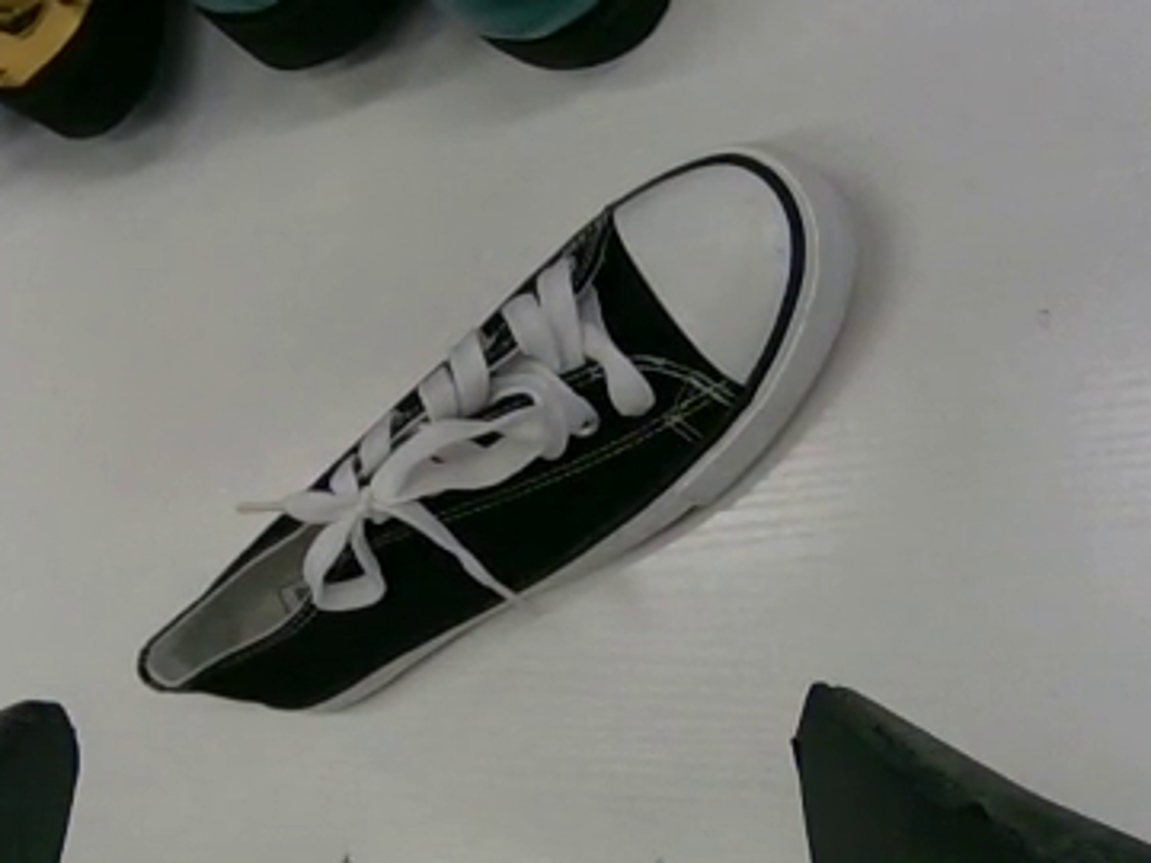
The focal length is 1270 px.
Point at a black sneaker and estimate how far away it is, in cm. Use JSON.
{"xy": [650, 359], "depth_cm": 36.8}
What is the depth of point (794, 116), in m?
0.40
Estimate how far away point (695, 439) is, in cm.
37.6
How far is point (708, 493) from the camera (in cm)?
39.4
